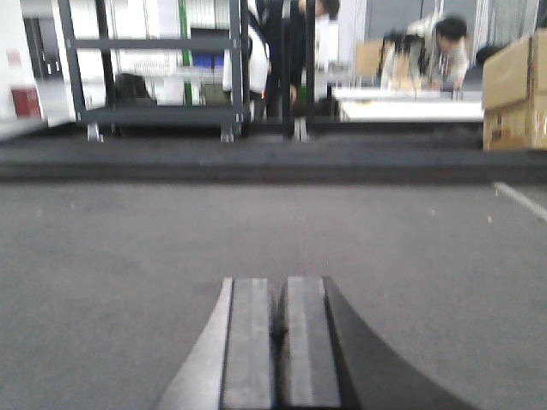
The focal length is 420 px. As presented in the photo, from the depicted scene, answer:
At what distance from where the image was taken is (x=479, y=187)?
925mm

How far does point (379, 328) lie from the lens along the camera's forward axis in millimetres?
494

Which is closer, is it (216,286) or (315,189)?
(216,286)

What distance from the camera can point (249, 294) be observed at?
0.108 metres

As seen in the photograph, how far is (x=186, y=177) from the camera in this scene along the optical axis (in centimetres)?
97.6

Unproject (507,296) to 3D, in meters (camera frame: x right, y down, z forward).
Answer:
(0.295, 0.115, 0.544)

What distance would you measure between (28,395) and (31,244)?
0.327 m

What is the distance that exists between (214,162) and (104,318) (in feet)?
1.596

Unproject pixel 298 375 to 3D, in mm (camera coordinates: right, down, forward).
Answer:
(5, 33, 85)

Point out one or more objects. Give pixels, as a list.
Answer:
- dark rack (154, 111)

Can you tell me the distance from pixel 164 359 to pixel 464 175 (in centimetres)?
76.3

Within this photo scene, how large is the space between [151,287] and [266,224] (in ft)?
0.832

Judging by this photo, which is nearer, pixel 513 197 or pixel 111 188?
pixel 513 197

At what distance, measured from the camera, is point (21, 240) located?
0.690 metres

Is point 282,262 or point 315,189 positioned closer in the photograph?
point 282,262

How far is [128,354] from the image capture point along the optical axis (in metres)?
0.466

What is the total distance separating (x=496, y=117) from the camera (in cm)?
103.9

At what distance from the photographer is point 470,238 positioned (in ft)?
2.299
